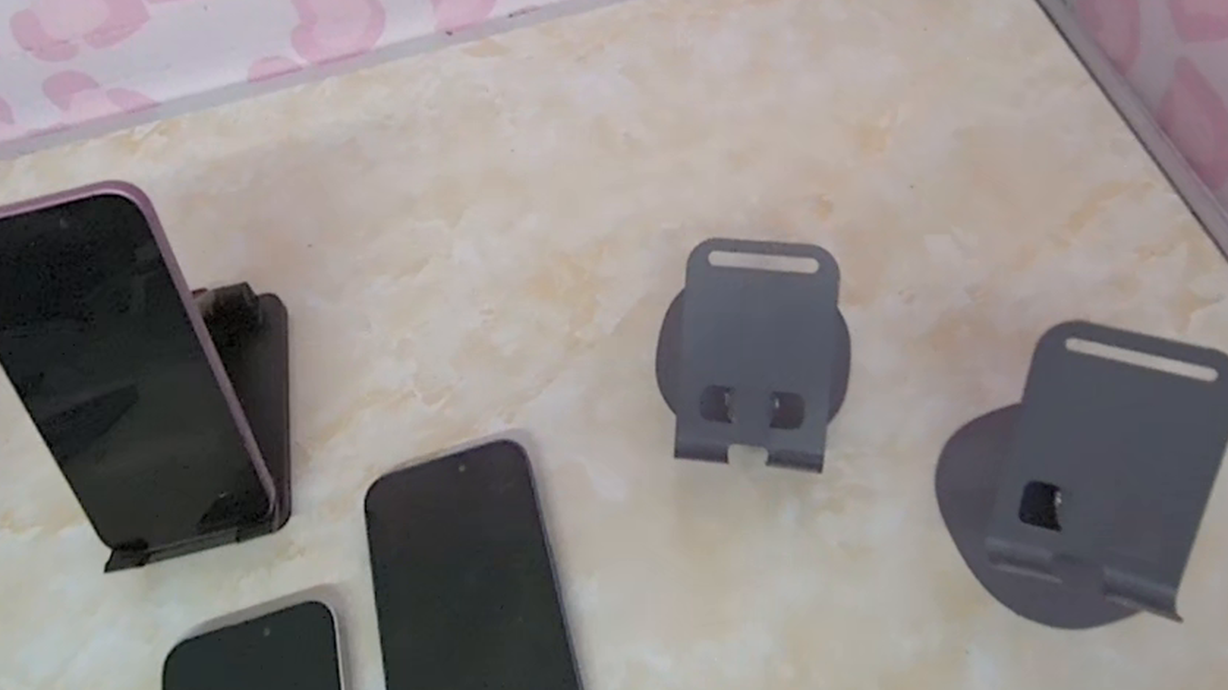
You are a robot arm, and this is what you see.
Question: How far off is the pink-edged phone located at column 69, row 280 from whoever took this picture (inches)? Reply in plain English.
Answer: Seen from the camera, the pink-edged phone located at column 69, row 280 lies at a depth of 13.3 inches.

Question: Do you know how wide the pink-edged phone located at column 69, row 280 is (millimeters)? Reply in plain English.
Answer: From the image, the width of the pink-edged phone located at column 69, row 280 is estimated at 73 millimeters.

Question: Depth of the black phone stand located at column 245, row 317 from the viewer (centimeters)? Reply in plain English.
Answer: In this image, the depth of the black phone stand located at column 245, row 317 is roughly 46.6 centimeters.

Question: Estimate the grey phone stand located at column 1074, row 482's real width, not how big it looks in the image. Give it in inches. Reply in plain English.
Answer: The grey phone stand located at column 1074, row 482 is approximately 3.8 inches in width.

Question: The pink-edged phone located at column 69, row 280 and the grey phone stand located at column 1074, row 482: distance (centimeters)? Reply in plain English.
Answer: The actual distance between the pink-edged phone located at column 69, row 280 and the grey phone stand located at column 1074, row 482 is close to 34.3 centimeters.

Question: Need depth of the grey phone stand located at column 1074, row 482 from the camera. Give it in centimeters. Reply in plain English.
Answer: From the viewpoint of this photo, the grey phone stand located at column 1074, row 482 is 32.2 centimeters away.

